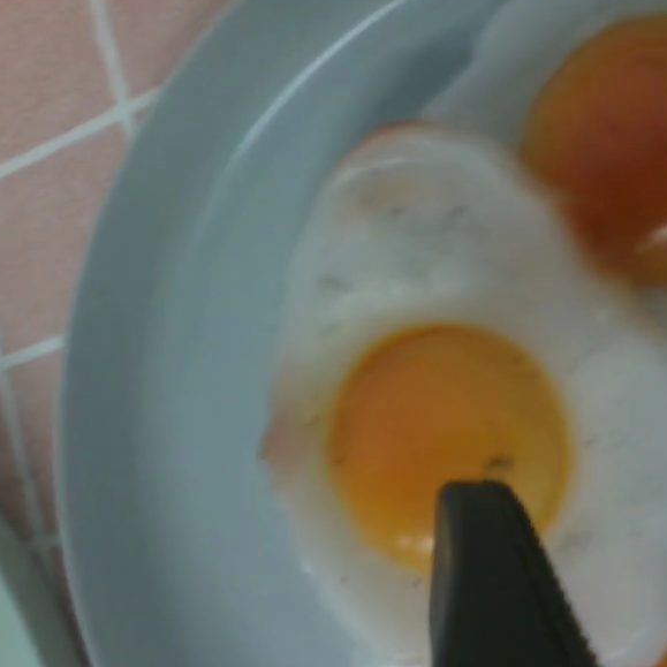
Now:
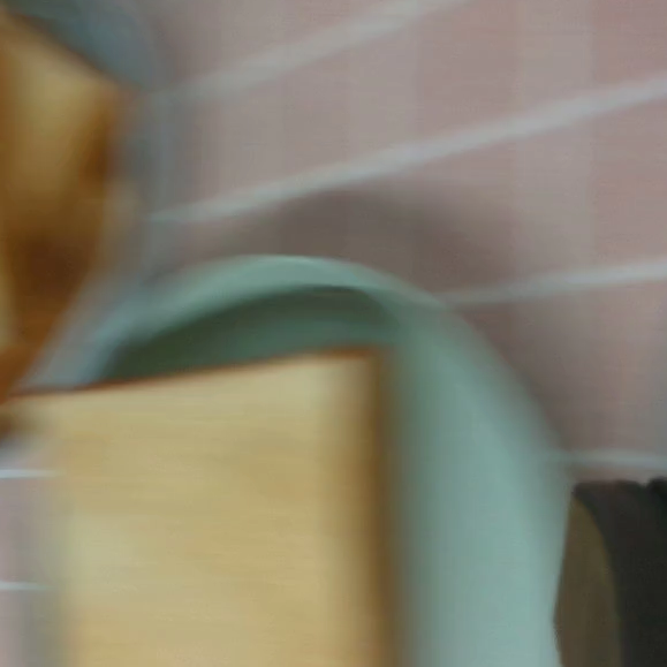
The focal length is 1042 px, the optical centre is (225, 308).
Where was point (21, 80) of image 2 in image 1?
out of view
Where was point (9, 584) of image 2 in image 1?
out of view
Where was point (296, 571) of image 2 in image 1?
out of view
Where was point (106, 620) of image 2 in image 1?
out of view
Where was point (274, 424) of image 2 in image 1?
out of view
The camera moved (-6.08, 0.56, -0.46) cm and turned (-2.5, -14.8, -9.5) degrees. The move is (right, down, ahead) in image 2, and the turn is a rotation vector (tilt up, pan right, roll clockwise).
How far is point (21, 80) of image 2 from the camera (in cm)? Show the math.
Same point in image 1: out of view, so can't triangulate
Estimated depth ≈ 34.7 cm
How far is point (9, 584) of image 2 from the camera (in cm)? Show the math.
Same point in image 1: out of view, so can't triangulate
Estimated depth ≈ 37.7 cm
